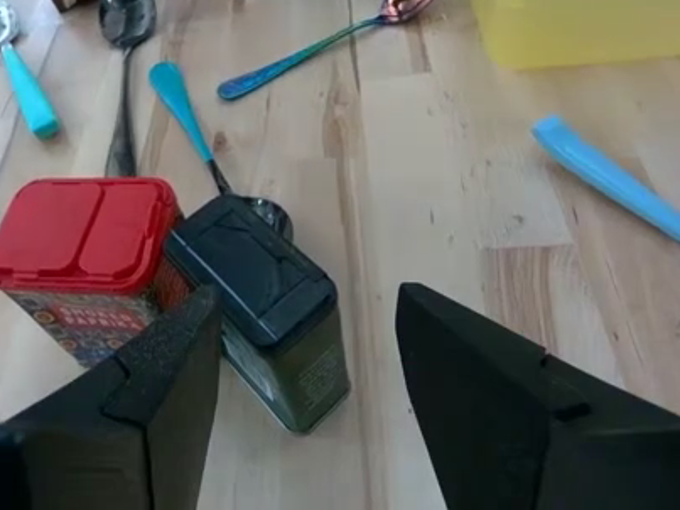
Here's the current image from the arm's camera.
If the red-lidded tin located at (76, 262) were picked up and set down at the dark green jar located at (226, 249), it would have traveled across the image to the right.
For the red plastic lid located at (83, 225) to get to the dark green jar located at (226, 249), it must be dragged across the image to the right.
